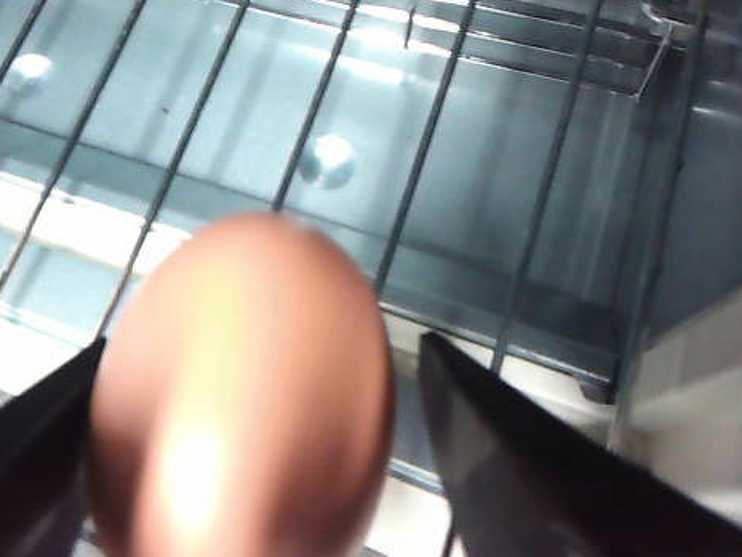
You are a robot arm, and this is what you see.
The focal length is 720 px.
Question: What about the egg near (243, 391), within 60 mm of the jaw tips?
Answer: yes

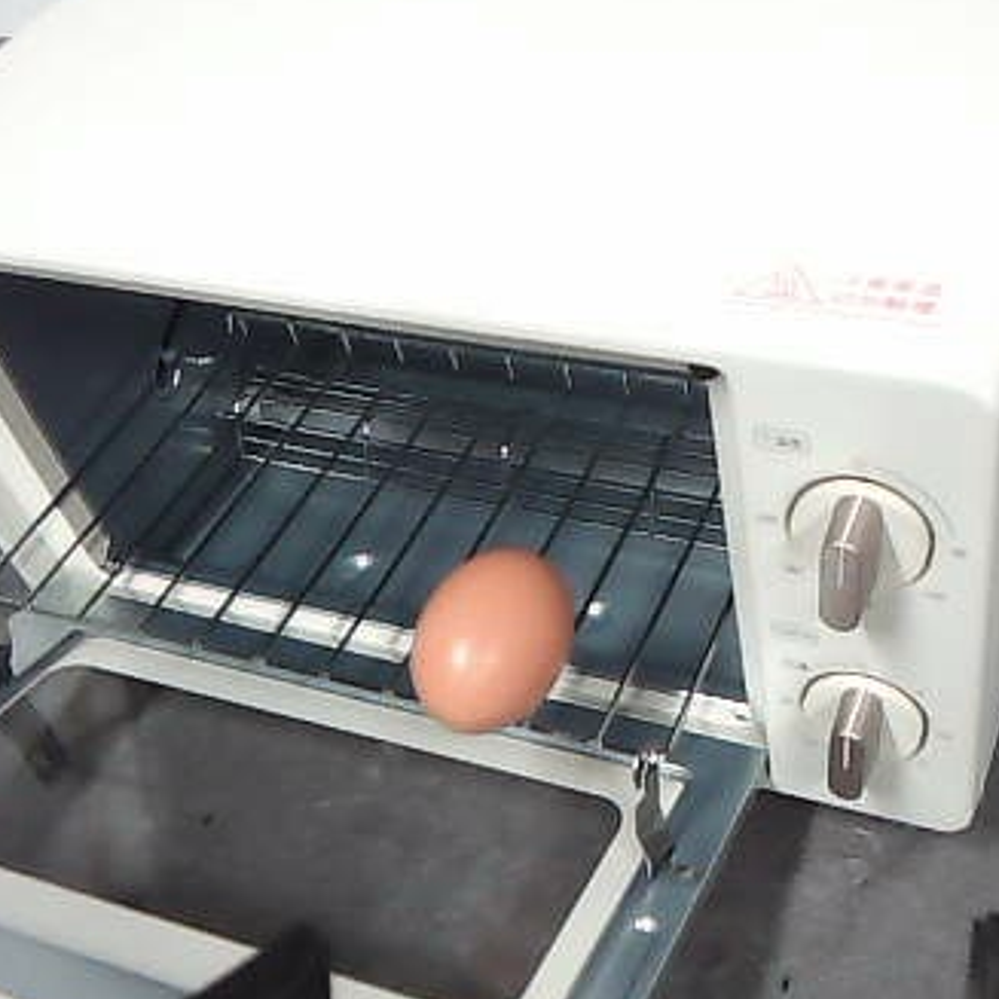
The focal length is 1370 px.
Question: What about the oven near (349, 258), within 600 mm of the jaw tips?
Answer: yes

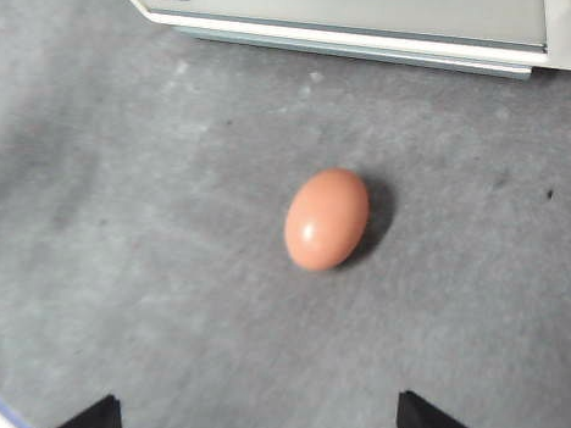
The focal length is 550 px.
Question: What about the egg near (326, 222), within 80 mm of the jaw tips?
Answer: no

